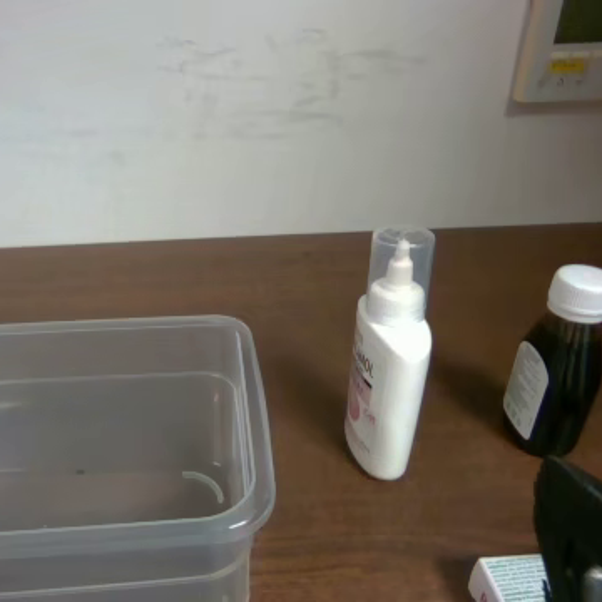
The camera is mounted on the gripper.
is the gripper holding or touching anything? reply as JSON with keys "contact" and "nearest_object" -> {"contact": "unclear", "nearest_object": "small white box with printed text"}
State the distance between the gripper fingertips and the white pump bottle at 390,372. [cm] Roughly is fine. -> 20 centimeters
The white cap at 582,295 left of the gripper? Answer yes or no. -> No
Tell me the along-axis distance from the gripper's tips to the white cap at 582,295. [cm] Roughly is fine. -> 18 centimeters
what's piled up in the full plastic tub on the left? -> The tub isn't full, it looks empty.
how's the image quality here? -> a bit soft and grainy
